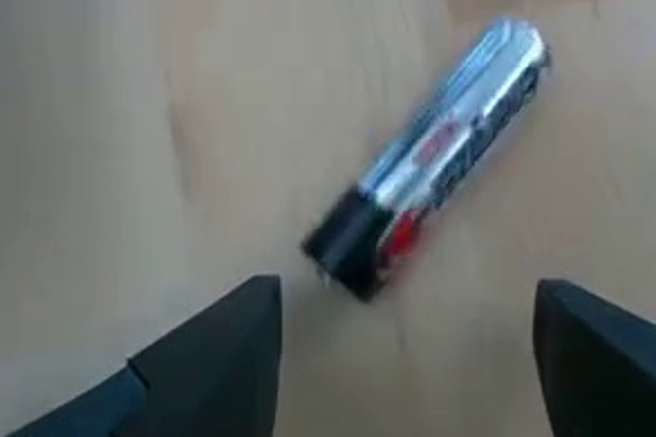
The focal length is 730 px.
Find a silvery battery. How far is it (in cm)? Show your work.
Location: (433, 164)
Edge pixels: (330, 279), (536, 32)
Span in pixels = √((536 − 330)² + (279 − 32)²) = 322 px
True span ≈ 5.2 cm
Depth = focal length × true span ÷ span in pixels = 730 × 5.2 ÷ 322 = 11.8 cm
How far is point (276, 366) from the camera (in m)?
0.097
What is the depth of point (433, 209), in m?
0.117
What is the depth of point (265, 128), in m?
0.125
